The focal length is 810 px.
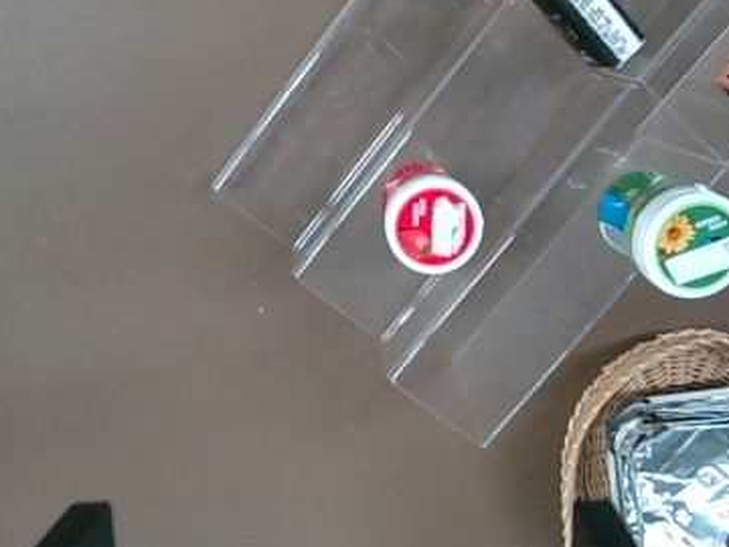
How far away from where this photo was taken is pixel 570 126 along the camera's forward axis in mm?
582

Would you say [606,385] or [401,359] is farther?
[606,385]

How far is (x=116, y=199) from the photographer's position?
0.599 m

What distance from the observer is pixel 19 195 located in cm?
59.7

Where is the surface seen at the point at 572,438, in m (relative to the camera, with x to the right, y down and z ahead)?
(0.158, 0.125, 0.612)

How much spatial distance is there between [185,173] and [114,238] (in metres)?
0.073

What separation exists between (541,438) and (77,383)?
37.2 centimetres

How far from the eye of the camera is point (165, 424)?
25.60 inches

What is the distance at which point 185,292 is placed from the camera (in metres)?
0.620

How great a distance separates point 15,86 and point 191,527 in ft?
1.210

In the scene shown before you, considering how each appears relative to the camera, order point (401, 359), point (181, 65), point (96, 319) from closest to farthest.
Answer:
1. point (401, 359)
2. point (181, 65)
3. point (96, 319)

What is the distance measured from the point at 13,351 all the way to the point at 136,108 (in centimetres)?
21.2

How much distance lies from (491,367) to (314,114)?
222mm

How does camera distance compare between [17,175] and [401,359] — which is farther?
[17,175]

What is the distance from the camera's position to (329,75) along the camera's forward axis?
57.4 cm

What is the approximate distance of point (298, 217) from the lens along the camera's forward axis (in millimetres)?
603

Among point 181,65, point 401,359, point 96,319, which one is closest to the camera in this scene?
point 401,359

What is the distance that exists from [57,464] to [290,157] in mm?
309

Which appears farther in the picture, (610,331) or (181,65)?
(610,331)

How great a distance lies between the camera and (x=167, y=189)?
0.598 m

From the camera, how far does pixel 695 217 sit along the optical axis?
362 millimetres

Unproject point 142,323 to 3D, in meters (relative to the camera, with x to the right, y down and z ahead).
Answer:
(-0.169, 0.038, 0.626)

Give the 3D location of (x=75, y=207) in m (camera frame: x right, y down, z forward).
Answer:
(-0.212, -0.049, 0.600)
